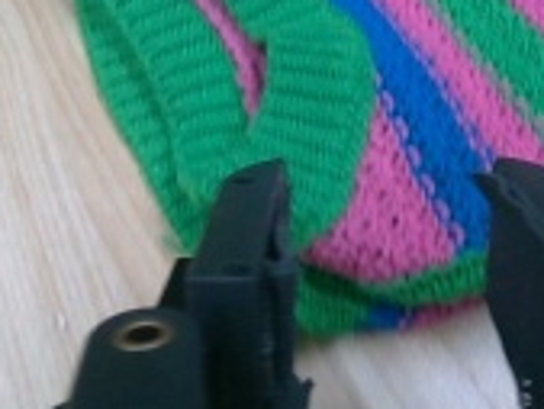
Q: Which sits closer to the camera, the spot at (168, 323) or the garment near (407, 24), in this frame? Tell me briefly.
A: The nearer one is the spot at (168, 323).
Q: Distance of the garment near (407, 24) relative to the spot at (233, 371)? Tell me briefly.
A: About 104mm apart.
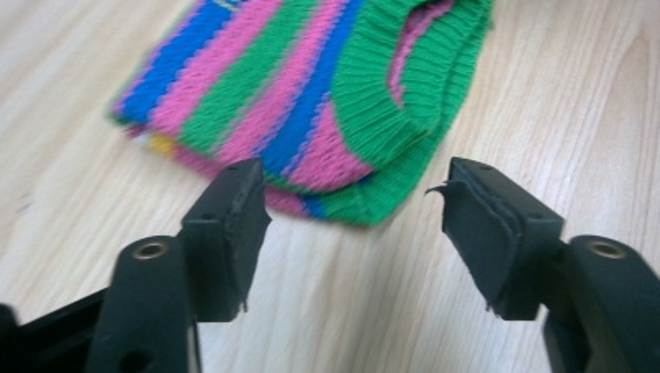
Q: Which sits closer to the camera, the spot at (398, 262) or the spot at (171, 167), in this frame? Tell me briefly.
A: The nearer one is the spot at (398, 262).
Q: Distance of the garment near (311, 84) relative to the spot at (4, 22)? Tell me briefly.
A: About 210mm apart.
